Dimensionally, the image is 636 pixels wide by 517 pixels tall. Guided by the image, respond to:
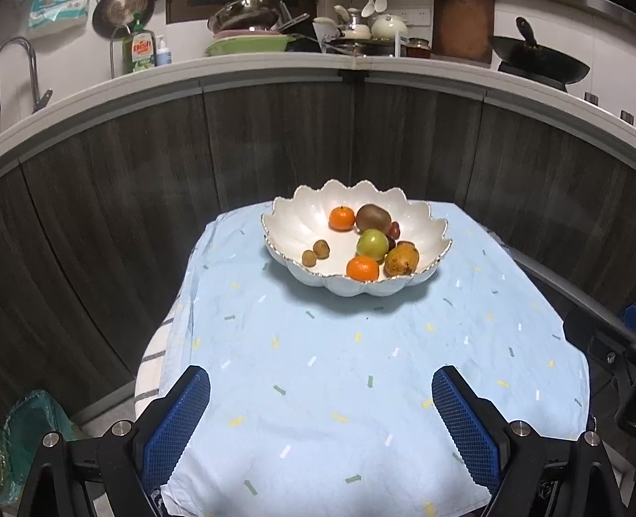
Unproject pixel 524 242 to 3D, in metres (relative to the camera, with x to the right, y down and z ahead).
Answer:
(0.468, -0.050, 0.539)

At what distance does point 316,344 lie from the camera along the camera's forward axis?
1.051 feet

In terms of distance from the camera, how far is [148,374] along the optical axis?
0.28 m

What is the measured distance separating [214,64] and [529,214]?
723mm

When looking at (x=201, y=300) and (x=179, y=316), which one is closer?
(x=179, y=316)

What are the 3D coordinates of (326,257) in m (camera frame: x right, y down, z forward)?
(0.013, -0.002, 0.445)

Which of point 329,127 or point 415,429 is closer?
point 415,429

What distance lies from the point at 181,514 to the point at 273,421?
0.13 metres

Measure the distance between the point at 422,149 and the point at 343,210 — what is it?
1.116ft

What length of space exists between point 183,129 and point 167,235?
23.6 cm

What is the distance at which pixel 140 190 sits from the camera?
0.50 meters

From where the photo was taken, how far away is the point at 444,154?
621 mm

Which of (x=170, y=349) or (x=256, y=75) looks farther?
(x=256, y=75)

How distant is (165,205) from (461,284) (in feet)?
1.92

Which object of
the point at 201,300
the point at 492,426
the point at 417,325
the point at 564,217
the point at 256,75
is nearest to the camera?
the point at 492,426

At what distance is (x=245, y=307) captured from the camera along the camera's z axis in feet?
1.20

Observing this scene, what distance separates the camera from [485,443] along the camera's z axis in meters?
0.06

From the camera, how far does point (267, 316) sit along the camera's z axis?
1.160 ft

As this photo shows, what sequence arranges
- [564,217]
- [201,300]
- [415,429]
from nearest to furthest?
[415,429]
[201,300]
[564,217]

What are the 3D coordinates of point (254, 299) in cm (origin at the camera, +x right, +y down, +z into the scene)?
(-8.6, 5.4, 37.9)

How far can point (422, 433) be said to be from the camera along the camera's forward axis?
22.3 centimetres

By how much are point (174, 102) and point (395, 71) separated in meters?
0.51

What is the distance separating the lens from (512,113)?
1.467 ft
